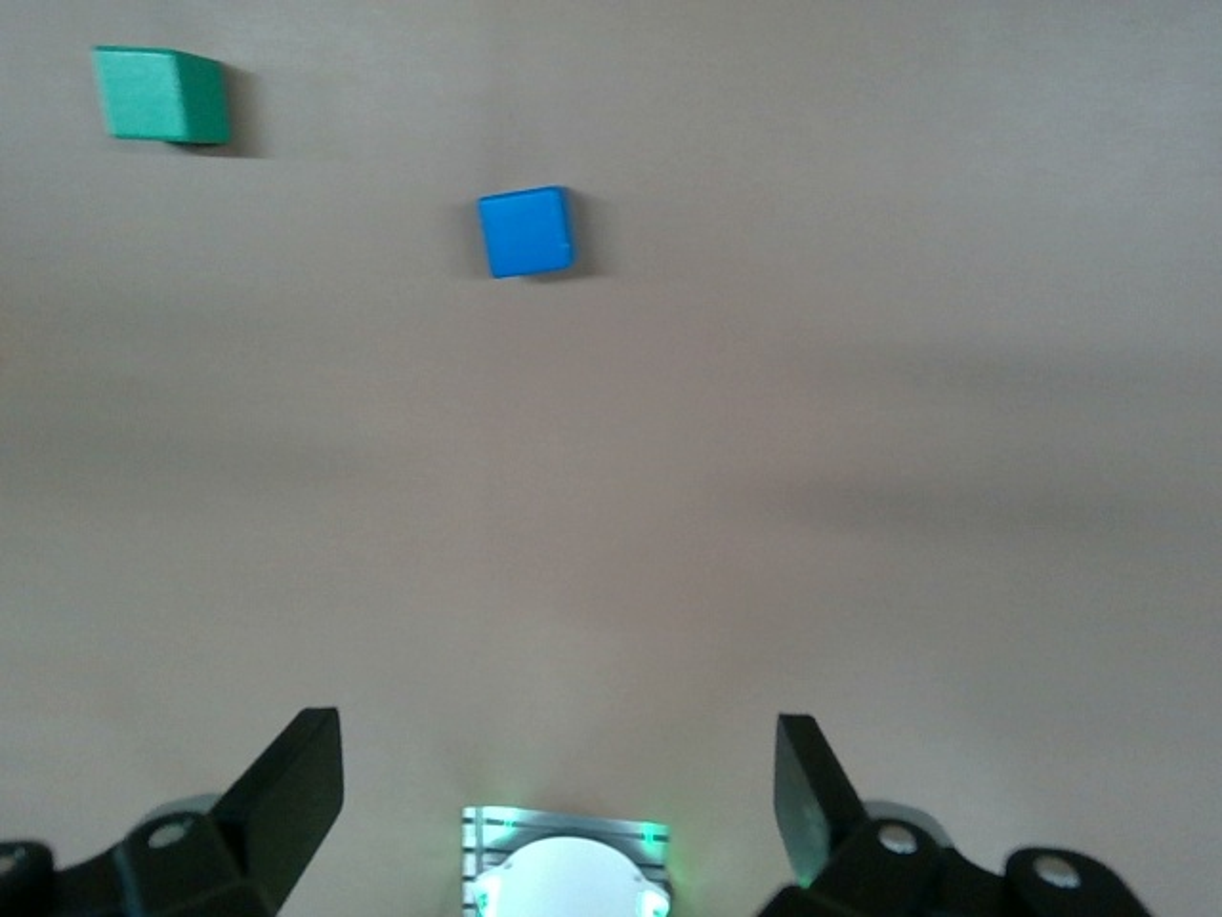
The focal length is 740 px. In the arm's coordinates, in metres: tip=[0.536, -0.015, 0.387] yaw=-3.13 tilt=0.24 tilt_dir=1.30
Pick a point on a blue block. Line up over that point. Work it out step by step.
Blue block: pixel (527, 234)
Spot straight below the gripper: (631, 359)
Error right in the image ≈ -0.063 m
Error up in the image ≈ 0.088 m
Image right, in the arm's axes = (cos(yaw), sin(yaw)) = (cos(-3.13), sin(-3.13)) = (-1.000, -0.012)
Image up, in the arm's axes = (-sin(yaw), cos(yaw)) = (0.012, -1.000)
Move = error right × image right + error up × image up = -0.063 × (-1.000, -0.012) + 0.088 × (0.012, -1.000) = (0.064, -0.087) m
New position = tip + move = (0.536, -0.015) + (0.064, -0.087) = (0.600, -0.102) m
Length of the move = √(0.064² + (-0.087)²) = 0.108 m
Lined up before the move (within 0.02 m)? 0.108 ≥ 0.02, so no
